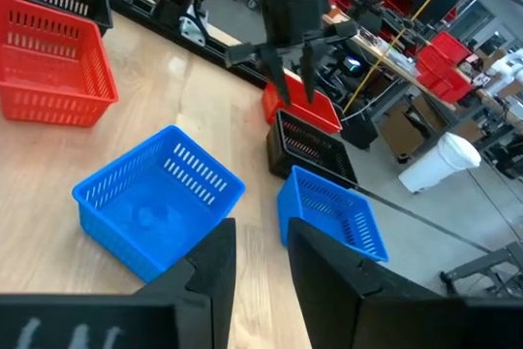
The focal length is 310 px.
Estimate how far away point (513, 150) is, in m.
4.863
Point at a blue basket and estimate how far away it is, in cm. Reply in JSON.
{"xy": [155, 200], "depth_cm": 35.2}
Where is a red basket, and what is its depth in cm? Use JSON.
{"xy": [51, 78], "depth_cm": 38.2}
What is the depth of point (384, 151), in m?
3.279
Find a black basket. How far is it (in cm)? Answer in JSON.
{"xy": [301, 146], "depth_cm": 58.2}
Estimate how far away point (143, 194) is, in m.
0.348
